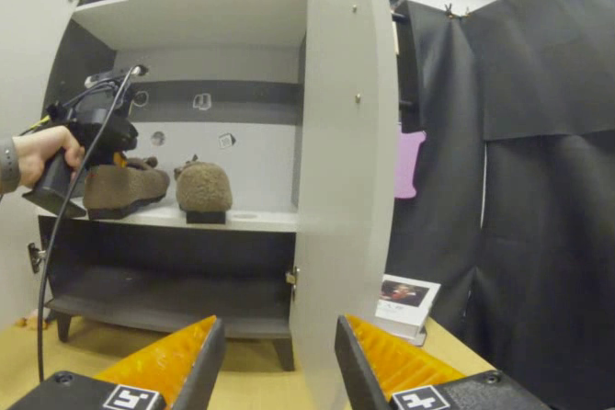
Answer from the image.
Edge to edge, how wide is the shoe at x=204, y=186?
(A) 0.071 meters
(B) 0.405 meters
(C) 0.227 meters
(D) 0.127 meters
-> A
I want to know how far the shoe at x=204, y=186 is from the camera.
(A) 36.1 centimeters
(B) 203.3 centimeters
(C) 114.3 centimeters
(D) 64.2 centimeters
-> A
